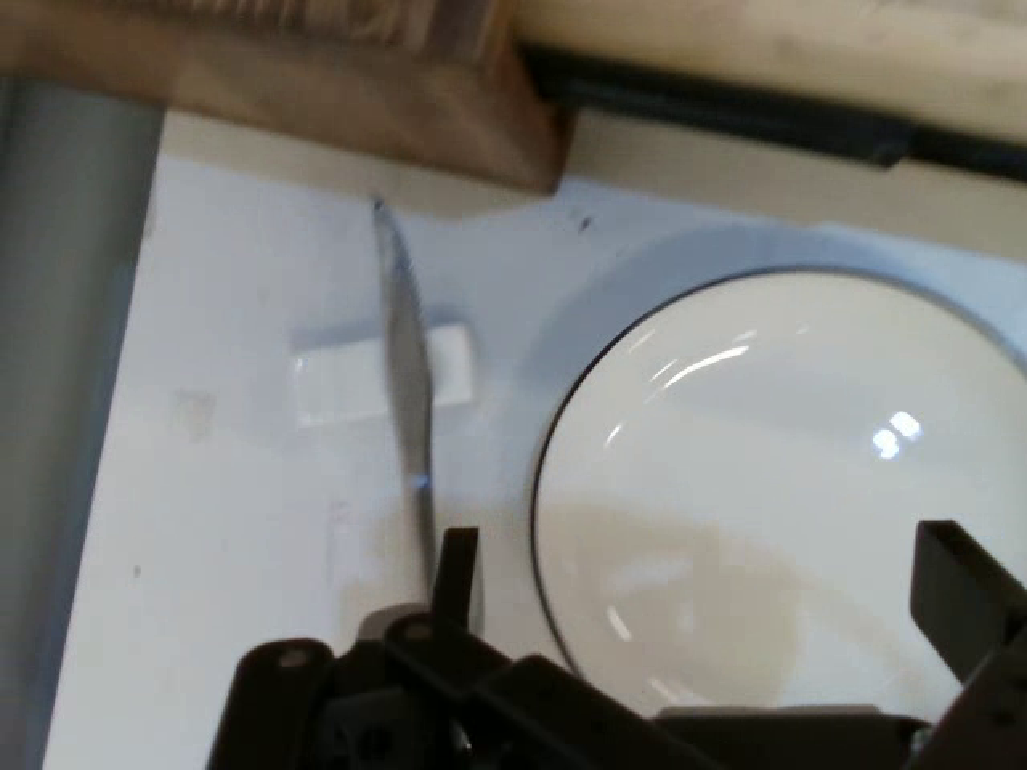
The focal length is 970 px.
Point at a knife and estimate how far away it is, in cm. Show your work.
Position in the image: (408, 369)
Endpoints: (391, 399), (432, 394)
Apparent span = √((432 − 391)² + (399 − 394)²) = 41 px
True span ≈ 1.7 cm
Distance = focal length × true span ÷ apparent span = 970 × 1.7 ÷ 41 = 40.2 cm
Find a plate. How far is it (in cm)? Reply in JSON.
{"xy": [746, 461], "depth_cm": 36.1}
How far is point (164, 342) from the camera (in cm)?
41.2
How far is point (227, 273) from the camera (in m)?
0.41
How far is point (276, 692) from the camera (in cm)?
11.2
